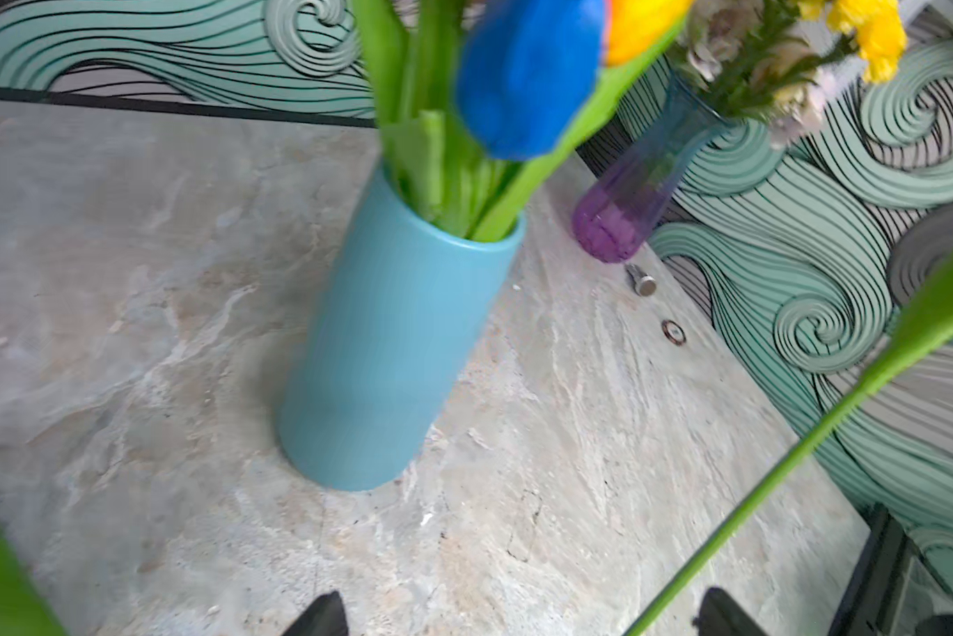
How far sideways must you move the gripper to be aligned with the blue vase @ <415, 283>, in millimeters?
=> Left 46 mm
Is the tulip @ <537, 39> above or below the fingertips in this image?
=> Above
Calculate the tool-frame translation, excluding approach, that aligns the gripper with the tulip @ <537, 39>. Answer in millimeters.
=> Right 3 mm, up 97 mm
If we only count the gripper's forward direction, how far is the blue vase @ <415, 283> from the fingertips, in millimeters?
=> Approximately 130 mm
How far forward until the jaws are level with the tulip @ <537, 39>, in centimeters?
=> Approximately 5.6 cm
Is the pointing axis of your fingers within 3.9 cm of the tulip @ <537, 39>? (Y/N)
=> N
